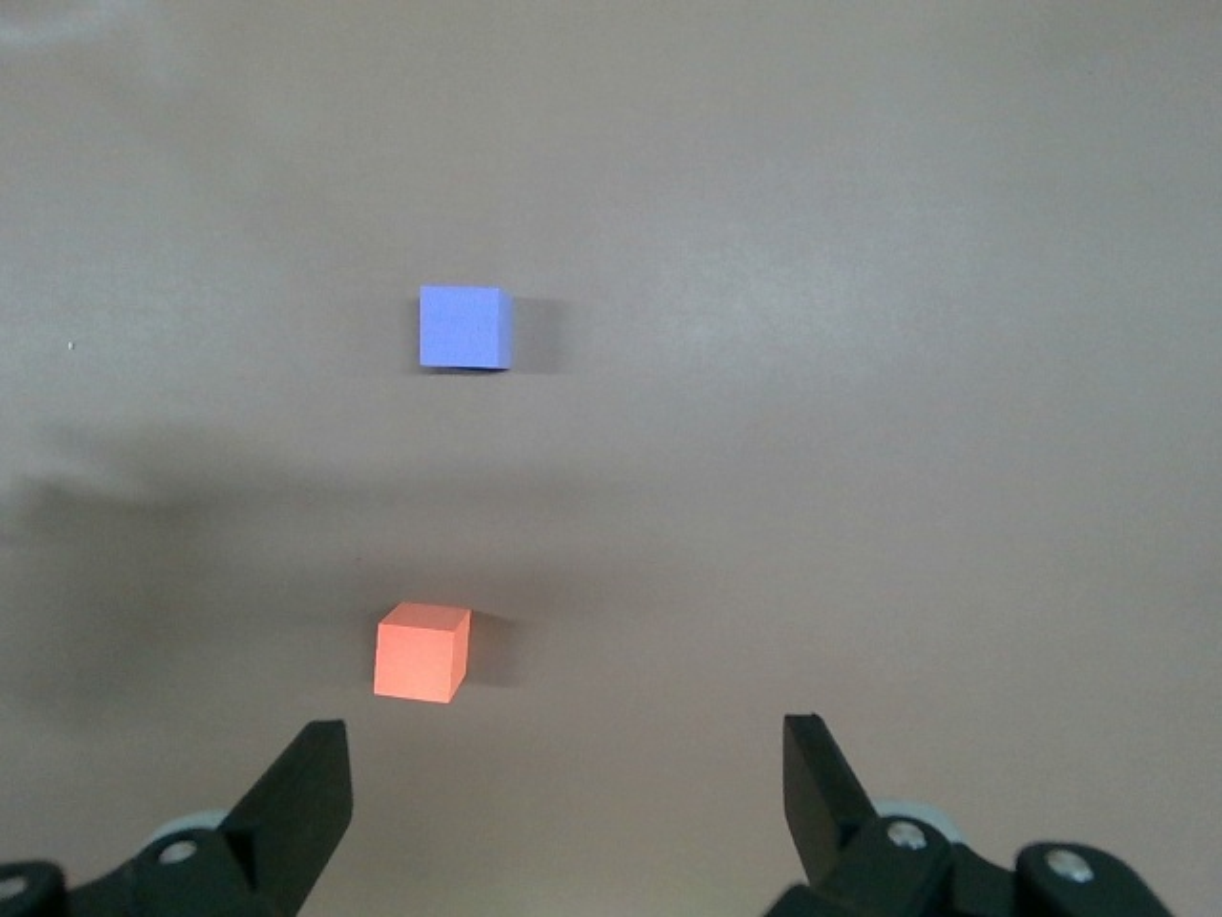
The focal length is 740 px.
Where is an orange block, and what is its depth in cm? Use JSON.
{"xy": [422, 639], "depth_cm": 58.5}
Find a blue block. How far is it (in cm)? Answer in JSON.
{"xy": [464, 319], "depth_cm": 55.0}
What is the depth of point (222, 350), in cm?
62.3
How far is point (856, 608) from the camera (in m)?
0.625
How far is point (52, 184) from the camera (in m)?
0.612
